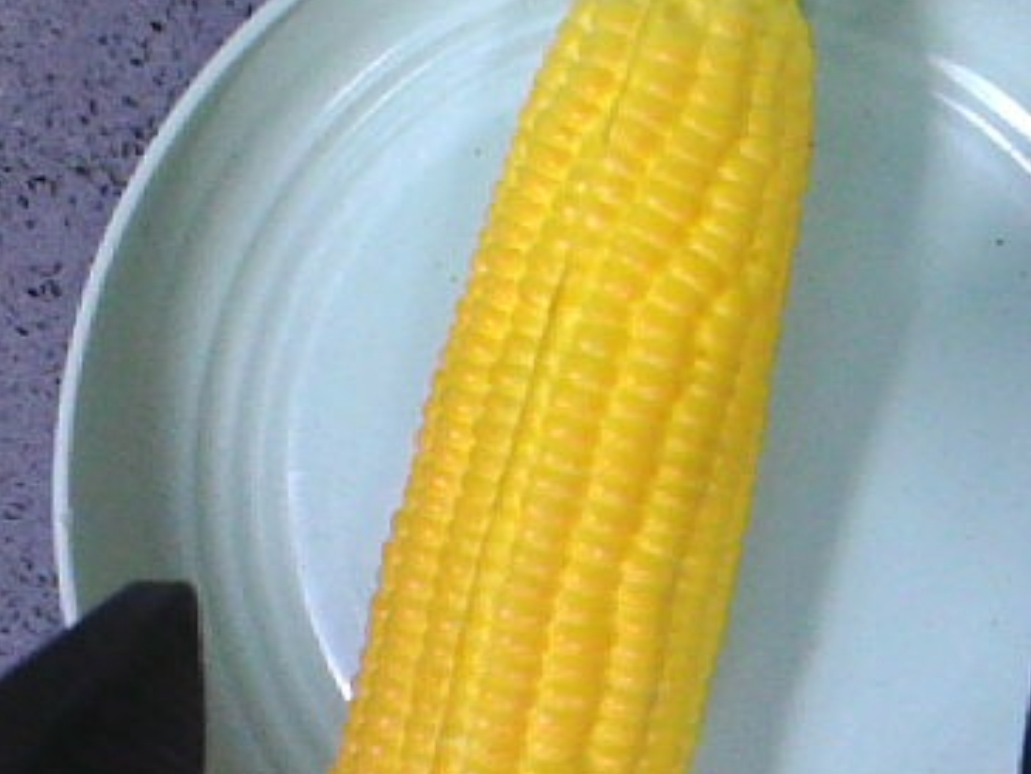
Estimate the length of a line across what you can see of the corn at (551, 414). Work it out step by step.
Physical span: about 4.5 cm
Edges: (433, 384), (756, 466)
Apparent span = sqrt((756 - 433)^2 + (466 - 384)^2) = 333 px
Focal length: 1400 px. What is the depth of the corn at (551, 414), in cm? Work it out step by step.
Distance from the camera = focal length * physical span / apparent span = 1400 * 4.5 / 333 = 18.9 cm
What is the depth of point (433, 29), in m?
0.217
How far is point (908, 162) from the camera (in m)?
0.208
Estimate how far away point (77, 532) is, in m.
0.224
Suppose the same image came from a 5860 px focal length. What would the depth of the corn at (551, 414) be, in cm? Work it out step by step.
Distance from the camera = focal length * physical span / apparent span = 5860 * 4.5 / 333 = 79.2 cm
